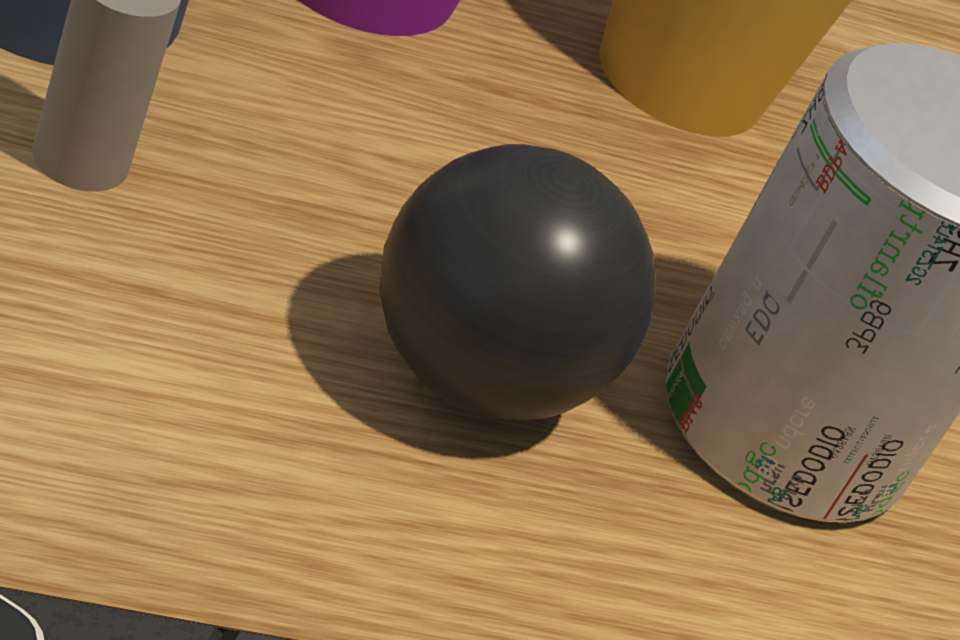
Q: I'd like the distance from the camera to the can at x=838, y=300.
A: 52.3 centimetres
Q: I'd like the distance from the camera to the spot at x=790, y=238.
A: 52.9 centimetres
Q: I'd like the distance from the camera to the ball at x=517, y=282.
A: 50.9 centimetres
